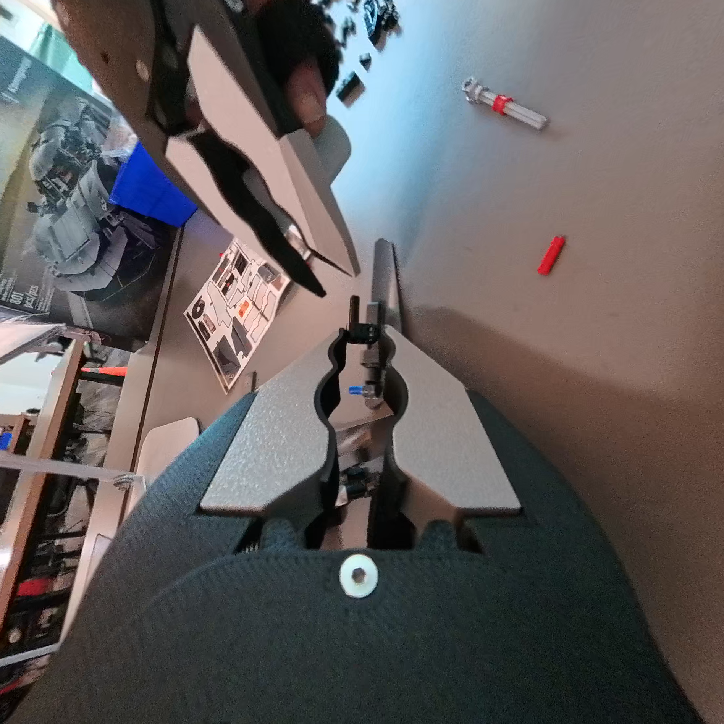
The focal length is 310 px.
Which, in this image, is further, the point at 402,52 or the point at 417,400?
the point at 402,52

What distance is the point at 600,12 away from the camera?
13.8cm

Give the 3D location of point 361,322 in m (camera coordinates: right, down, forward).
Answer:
(0.000, -0.025, 0.192)

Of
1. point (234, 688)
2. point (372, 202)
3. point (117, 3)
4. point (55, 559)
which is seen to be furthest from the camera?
point (55, 559)

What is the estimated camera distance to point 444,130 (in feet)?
0.608

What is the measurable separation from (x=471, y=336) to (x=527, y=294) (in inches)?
1.11

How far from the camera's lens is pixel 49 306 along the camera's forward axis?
1.446 ft

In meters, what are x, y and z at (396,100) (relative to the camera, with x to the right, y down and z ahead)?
(0.026, -0.191, 0.224)

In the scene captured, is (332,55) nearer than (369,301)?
Yes

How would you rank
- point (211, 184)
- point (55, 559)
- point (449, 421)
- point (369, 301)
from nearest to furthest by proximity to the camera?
point (449, 421)
point (211, 184)
point (369, 301)
point (55, 559)

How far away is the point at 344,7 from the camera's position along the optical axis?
12.59 inches

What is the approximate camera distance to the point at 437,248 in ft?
0.553

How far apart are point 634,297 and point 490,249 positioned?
6.1 centimetres

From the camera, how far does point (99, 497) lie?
493 millimetres

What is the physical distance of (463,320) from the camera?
0.148 m

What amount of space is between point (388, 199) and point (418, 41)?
12.8 centimetres

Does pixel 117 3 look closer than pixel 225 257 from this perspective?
Yes

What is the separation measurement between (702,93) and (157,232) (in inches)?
26.74

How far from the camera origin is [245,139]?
124 millimetres

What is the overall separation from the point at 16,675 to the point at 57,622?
0.742m

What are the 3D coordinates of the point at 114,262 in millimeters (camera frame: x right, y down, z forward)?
(-405, -164, 505)

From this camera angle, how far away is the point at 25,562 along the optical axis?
1271mm

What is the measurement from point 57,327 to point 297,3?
12.16 inches
